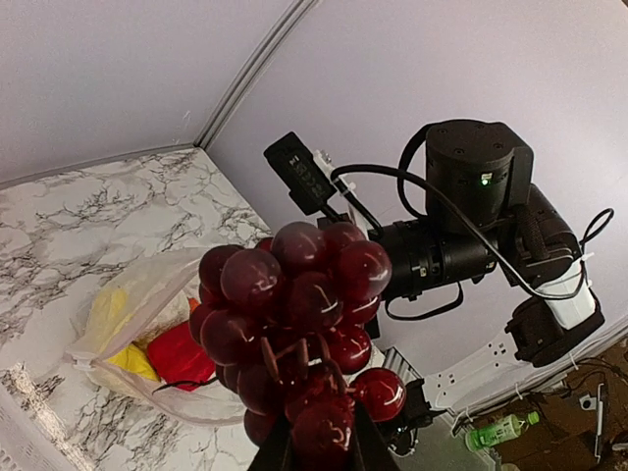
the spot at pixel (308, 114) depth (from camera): 27.4 inches
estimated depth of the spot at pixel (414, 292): 9.3 inches
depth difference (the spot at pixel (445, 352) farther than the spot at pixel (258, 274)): 25.9 inches
